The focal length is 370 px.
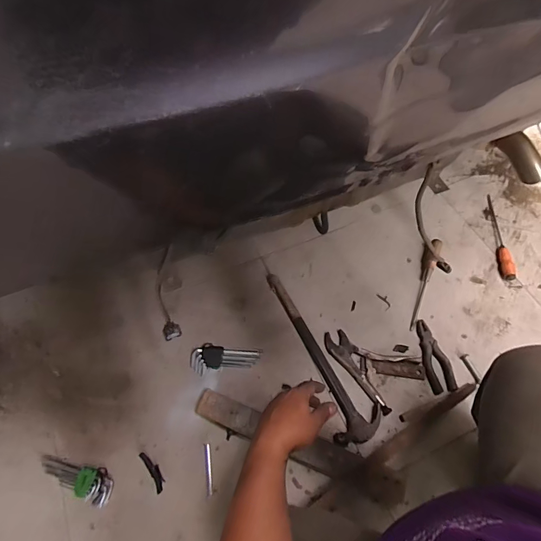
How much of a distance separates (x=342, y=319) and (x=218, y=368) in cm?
32.6

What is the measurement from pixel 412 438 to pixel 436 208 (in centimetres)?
65.0

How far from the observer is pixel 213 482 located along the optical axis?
2.473 feet

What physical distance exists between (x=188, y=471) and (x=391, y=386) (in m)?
0.478

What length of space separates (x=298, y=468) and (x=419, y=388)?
320 mm

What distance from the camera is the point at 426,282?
95.5cm

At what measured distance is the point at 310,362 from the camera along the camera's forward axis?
862mm

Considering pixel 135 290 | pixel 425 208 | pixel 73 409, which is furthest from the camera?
pixel 425 208

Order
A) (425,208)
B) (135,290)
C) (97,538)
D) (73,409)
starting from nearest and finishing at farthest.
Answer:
(97,538), (73,409), (135,290), (425,208)

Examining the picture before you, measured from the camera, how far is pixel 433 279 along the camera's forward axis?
3.152 ft

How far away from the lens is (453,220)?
106.5cm

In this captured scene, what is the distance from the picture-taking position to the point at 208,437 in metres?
0.791

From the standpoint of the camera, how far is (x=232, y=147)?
0.485 metres

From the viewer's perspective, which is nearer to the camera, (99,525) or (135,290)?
(99,525)

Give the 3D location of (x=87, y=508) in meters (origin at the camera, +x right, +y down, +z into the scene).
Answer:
(-0.357, 0.463, 0.714)

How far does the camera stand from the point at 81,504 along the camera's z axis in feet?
2.350

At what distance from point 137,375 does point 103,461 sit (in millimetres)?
182

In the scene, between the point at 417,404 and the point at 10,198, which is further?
the point at 417,404

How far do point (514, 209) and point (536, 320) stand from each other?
347mm

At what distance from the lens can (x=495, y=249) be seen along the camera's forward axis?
3.289 ft

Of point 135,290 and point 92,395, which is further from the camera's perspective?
point 135,290

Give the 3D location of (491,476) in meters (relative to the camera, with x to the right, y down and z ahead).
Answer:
(0.303, 0.283, 0.503)

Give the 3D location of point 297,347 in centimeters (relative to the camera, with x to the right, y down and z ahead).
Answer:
(6.4, 18.4, 87.7)
